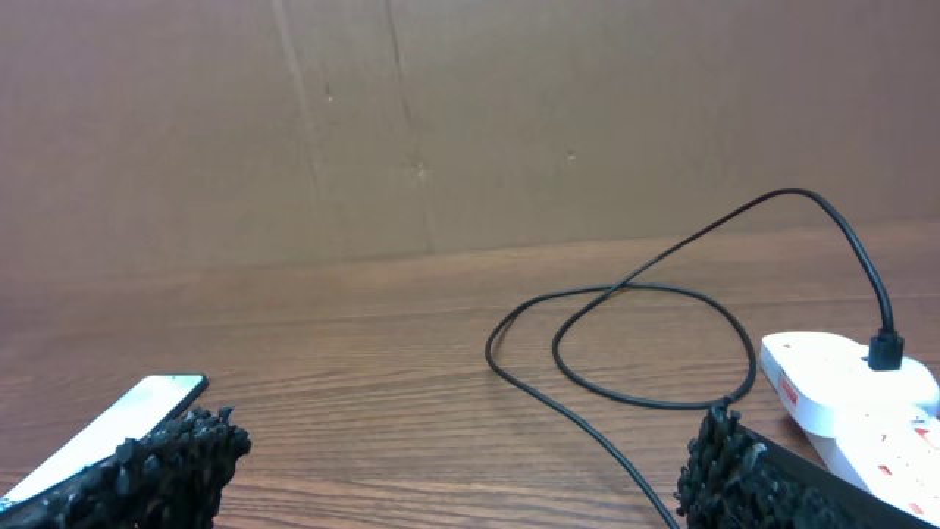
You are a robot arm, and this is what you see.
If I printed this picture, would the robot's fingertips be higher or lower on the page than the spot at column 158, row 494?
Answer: Higher.
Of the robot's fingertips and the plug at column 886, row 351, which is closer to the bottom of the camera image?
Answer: The robot's fingertips.
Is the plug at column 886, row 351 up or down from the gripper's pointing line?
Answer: Down.
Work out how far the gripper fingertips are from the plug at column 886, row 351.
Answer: 11.7 in.
